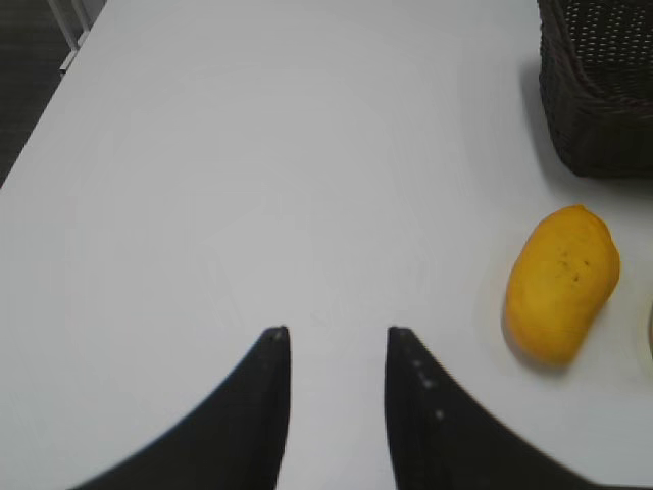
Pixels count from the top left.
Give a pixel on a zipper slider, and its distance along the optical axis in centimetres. I can't see the zipper slider here.
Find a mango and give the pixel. 561,283
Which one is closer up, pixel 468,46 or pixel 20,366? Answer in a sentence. Between pixel 468,46 and pixel 20,366, the one that comes first in depth is pixel 20,366.
